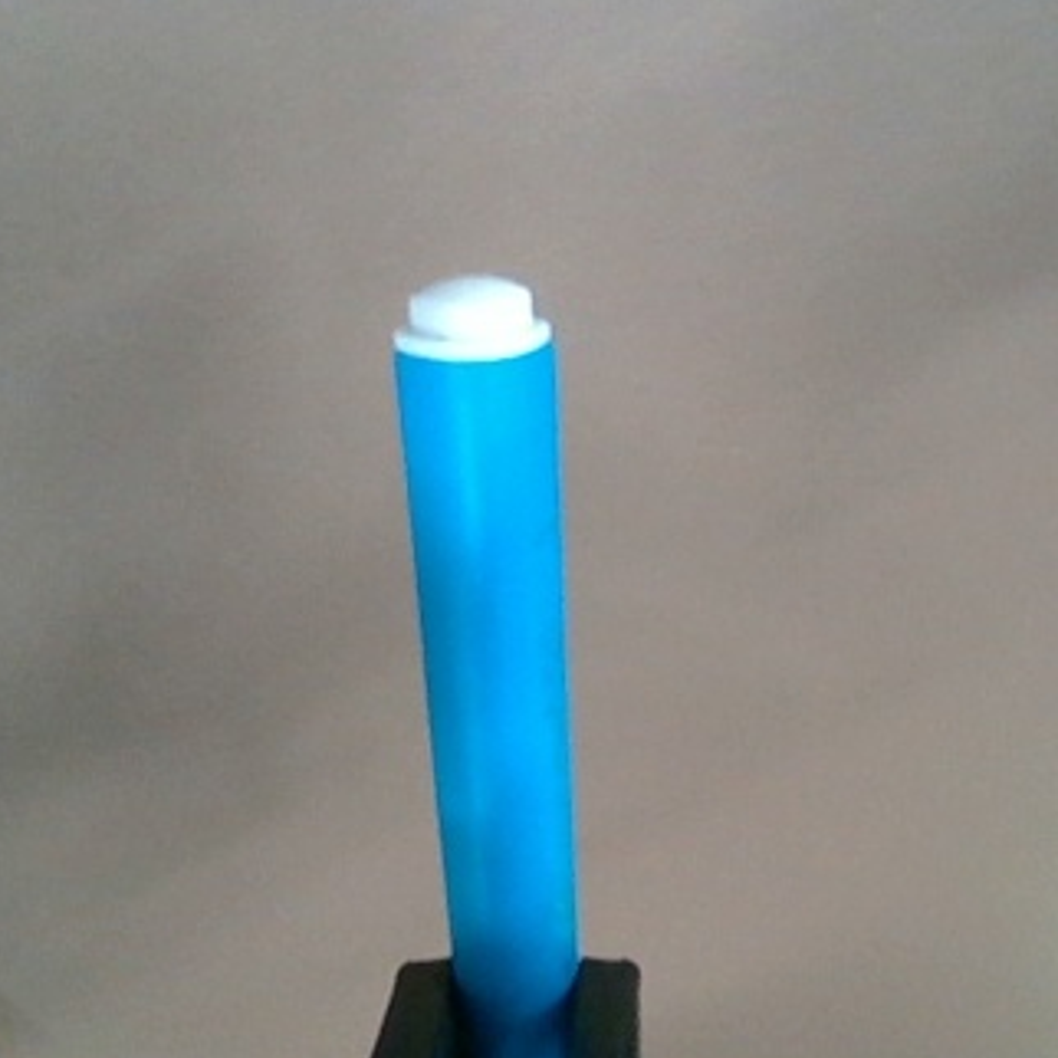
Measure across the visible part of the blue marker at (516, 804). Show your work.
Real size ≈ 1.4 cm
Edges: (440, 812), (570, 800)
Size in the image = √((570 - 440)² + (812 - 800)²) = 131 px
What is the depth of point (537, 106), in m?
0.240
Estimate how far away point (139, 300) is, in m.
0.242
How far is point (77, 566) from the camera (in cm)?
26.8
